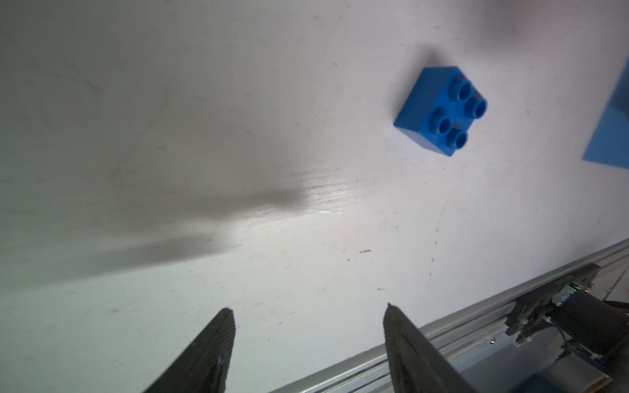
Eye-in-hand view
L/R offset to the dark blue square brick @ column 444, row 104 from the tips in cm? right 6.4
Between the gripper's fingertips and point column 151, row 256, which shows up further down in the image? the gripper's fingertips
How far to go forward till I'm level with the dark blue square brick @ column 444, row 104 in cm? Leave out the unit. 5.1
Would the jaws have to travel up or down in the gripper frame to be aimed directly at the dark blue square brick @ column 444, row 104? up
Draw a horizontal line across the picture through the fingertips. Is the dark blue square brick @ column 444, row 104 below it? no
